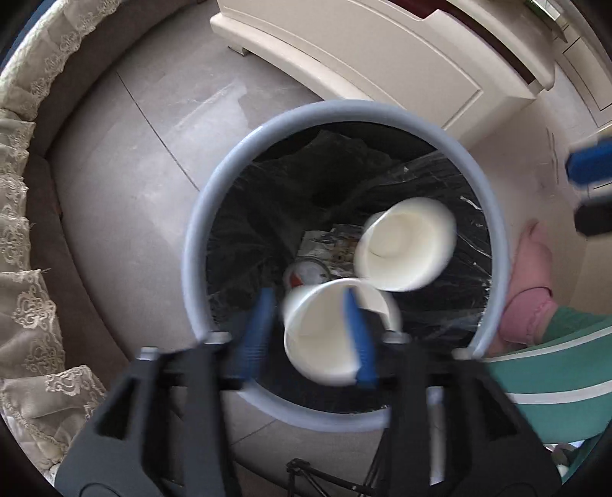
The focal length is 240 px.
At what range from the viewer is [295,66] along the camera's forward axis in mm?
314

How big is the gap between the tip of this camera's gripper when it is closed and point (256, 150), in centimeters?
10.1

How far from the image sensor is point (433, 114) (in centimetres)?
23.5

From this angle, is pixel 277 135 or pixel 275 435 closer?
pixel 277 135

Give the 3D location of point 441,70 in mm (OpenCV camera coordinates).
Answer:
(140, -176, 169)

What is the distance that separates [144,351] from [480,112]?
31.6 cm

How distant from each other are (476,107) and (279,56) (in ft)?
1.052

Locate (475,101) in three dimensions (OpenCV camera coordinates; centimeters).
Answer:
(17.3, -14.2, 16.6)

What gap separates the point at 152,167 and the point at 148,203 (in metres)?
0.078

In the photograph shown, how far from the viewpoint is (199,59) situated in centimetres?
41.7

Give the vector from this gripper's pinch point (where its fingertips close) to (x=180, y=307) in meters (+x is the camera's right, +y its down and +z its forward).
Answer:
(-0.228, 0.089, 0.238)

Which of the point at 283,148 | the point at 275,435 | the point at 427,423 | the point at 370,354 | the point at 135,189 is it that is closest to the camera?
the point at 427,423

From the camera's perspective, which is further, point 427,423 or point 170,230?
point 170,230

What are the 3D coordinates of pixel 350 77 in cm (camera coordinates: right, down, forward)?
(6.4, -24.2, 29.0)

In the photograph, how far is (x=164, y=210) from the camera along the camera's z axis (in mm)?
383

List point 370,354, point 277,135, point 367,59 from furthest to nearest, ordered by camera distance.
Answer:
point 367,59
point 277,135
point 370,354

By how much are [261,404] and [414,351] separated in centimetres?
10.7

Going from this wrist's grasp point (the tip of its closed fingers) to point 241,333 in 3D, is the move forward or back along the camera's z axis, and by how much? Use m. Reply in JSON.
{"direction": "back", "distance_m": 0.048}

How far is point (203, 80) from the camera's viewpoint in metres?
0.411

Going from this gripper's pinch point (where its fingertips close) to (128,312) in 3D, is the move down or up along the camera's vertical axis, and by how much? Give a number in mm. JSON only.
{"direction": "down", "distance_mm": 115}

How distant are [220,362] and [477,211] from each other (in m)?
0.205

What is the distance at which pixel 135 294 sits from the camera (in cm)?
36.5

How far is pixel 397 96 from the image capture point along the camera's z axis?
0.256m

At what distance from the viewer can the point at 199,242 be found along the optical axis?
0.138 meters

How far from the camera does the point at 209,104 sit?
0.404 m

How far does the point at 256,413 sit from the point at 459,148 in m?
0.500
